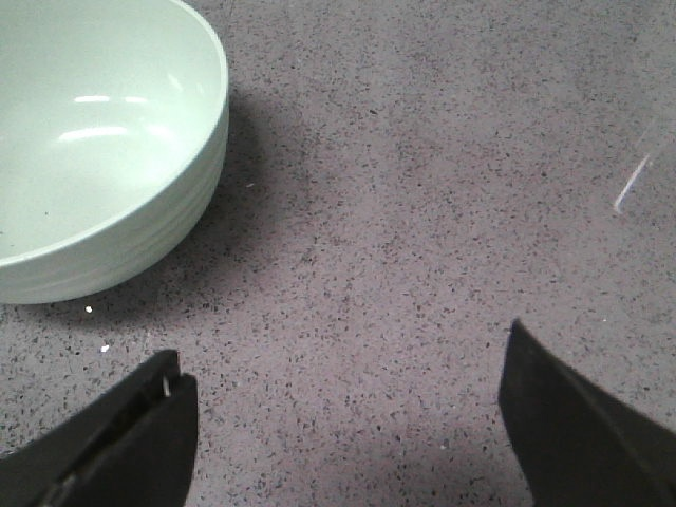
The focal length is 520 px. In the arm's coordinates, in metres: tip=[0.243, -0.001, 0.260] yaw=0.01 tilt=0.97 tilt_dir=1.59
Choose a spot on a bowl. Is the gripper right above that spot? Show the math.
Bowl: pixel (113, 87)
Where the gripper would land: (355, 498)
Gap right in the image: about -0.149 m
Gap up in the image: about 0.236 m
Image right, in the arm's axes = (cos(yaw), sin(yaw)) = (cos(0.01), sin(0.01)) = (1.000, 0.010)
Image up, in the arm's axes = (-sin(yaw), cos(yaw)) = (-0.010, 1.000)
Move = gap right * image right + gap up * image up = -0.149 * (1.000, 0.010) + 0.236 * (-0.010, 1.000) = (-0.151, 0.235) m
Goal = tip + move = (0.243, -0.001) + (-0.151, 0.235) = (0.092, 0.234) m
Length of the move = sqrt((-0.151)^2 + 0.235^2) = 0.279 m
Lined up (within 0.02 m)? 0.279 >= 0.02, so no
